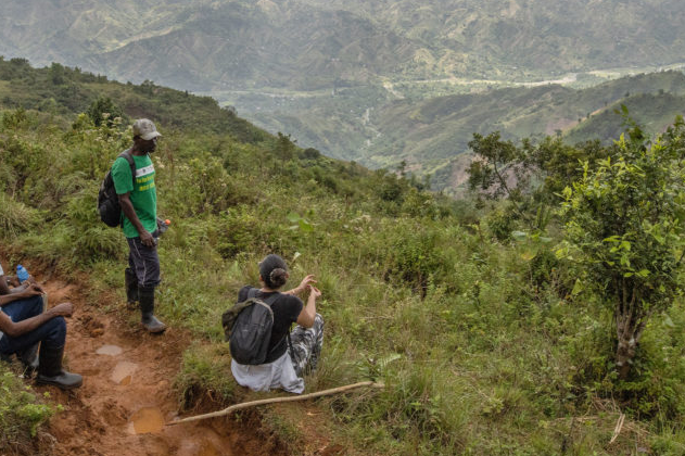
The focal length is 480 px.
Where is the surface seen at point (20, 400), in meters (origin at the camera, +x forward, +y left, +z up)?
(3.03, 1.99, -1.06)

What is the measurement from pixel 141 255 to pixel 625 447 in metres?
4.18

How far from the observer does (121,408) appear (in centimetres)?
369

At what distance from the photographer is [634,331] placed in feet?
13.4

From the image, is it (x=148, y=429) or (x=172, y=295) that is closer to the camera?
(x=148, y=429)

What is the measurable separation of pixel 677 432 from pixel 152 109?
6365 centimetres

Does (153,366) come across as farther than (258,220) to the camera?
No

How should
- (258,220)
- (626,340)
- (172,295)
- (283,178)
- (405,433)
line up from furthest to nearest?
(283,178) → (258,220) → (172,295) → (626,340) → (405,433)

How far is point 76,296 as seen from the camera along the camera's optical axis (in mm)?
4987

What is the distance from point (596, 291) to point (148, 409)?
3.69 meters

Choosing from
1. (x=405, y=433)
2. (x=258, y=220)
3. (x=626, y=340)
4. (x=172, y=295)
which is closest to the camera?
(x=405, y=433)

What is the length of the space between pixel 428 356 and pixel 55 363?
9.79 feet

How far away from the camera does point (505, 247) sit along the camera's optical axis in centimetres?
805

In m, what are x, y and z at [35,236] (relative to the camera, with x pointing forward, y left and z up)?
(5.73, 3.64, -0.09)

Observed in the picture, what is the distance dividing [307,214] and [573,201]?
12.9 feet

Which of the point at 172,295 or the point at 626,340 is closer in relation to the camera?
the point at 626,340

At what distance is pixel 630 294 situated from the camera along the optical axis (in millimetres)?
3937

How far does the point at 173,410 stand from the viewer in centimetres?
373

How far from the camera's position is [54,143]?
7.82 m

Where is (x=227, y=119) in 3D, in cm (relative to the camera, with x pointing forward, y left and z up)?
(6382, 1529, 1437)

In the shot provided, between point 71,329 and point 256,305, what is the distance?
2.31 meters

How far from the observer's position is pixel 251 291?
138 inches

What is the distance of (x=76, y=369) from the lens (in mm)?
4054
